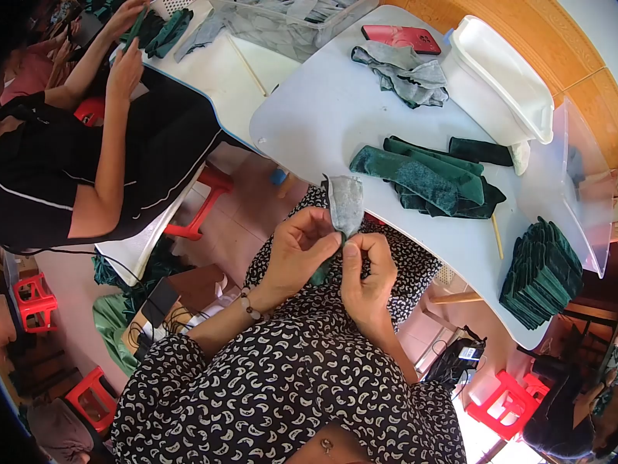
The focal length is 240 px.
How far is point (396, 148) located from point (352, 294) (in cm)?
21.3

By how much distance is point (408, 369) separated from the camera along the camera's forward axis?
0.33m

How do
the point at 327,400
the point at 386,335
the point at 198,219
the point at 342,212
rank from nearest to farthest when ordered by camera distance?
the point at 327,400, the point at 342,212, the point at 386,335, the point at 198,219

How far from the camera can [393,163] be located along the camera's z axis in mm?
305

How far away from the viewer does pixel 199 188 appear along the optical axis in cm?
89.1

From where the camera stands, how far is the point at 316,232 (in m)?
0.32

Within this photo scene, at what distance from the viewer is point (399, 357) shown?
32.3 centimetres

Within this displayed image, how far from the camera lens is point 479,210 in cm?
32.2

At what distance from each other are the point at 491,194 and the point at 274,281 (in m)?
0.37

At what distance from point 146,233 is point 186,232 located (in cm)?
31.9

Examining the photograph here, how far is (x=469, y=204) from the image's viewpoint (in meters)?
0.32

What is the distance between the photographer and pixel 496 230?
0.34 meters

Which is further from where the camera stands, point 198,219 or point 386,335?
point 198,219

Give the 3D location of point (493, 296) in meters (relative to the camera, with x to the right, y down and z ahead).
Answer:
(0.346, 0.126, 0.339)

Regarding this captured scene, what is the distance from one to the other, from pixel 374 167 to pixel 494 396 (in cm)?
165.9

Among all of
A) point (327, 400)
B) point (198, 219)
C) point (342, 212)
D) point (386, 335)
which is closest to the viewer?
point (327, 400)

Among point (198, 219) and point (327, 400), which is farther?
point (198, 219)

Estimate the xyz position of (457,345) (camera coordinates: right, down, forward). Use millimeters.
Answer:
(550, 437, 696)

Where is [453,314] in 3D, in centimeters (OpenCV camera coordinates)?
(73.7, 43.4, 100.8)

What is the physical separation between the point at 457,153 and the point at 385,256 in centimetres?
23.4

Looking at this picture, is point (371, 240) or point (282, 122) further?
point (282, 122)

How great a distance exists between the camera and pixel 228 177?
0.99 m

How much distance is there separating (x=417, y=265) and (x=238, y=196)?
30.96 inches
